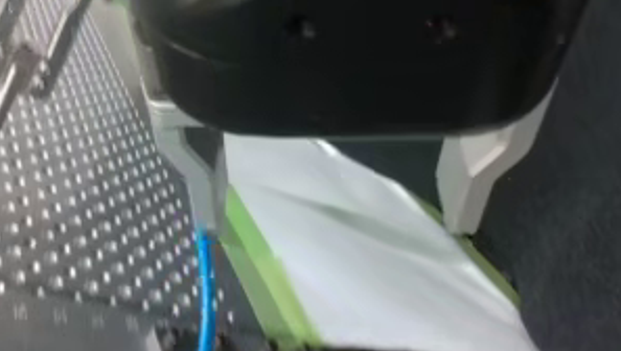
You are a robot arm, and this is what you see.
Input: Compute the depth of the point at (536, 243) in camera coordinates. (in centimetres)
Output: 78.6
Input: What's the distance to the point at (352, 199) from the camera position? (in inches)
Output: 29.5
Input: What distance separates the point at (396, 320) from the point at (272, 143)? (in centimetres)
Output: 30.8
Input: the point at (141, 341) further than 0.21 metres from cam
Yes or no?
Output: Yes
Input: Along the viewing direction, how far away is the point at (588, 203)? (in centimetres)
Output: 68.8
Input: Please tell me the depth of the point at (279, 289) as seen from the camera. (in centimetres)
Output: 46.5
